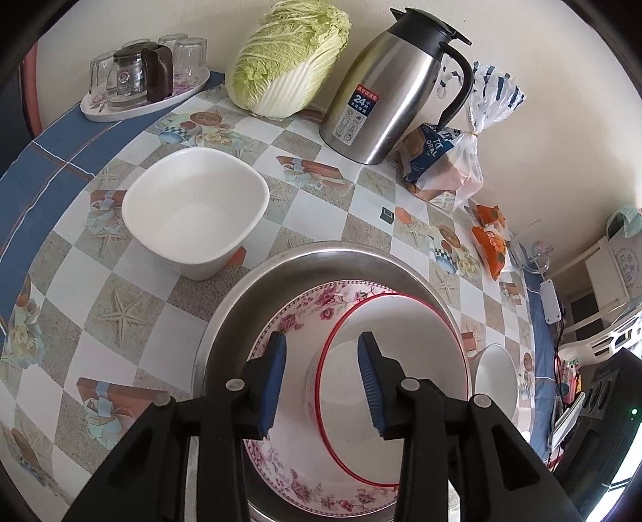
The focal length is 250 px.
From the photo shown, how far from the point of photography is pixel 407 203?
0.36 m

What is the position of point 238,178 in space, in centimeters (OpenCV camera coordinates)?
(-7.2, -8.5, 19.7)

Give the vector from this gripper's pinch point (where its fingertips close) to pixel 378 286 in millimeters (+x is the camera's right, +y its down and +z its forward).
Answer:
(47, -27, 61)

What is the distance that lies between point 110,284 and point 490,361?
1.393 feet

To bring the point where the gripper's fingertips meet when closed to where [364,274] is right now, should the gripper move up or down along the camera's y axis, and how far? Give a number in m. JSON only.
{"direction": "up", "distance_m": 0.036}

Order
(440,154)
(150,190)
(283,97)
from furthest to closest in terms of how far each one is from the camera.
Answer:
(440,154) → (283,97) → (150,190)

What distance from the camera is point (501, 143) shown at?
1.178 ft

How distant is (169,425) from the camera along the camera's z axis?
0.06 meters

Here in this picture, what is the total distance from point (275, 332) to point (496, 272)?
1.389 ft

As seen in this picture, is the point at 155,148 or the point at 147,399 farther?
the point at 155,148

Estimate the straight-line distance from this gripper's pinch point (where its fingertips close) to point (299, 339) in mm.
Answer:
45

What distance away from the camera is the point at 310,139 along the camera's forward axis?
13.80 inches

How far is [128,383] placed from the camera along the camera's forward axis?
13.8cm

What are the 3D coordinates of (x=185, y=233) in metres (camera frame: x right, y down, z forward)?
(-0.128, -0.041, 0.209)

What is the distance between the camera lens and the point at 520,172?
0.39 m

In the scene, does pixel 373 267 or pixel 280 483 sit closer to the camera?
pixel 280 483

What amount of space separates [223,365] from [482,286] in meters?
0.41

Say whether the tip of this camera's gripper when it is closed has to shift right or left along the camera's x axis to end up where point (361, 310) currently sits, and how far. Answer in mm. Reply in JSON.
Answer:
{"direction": "right", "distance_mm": 25}

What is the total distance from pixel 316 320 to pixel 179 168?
0.18m

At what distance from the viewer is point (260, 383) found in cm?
8.0

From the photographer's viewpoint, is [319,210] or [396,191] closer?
[319,210]

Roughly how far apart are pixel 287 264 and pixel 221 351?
0.07 metres

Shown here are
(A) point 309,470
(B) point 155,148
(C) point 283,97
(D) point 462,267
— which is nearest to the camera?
(A) point 309,470

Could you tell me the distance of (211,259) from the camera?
0.484 feet

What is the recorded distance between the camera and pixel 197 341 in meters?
0.18

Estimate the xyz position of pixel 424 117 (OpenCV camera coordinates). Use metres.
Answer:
(0.187, -0.282, 0.344)
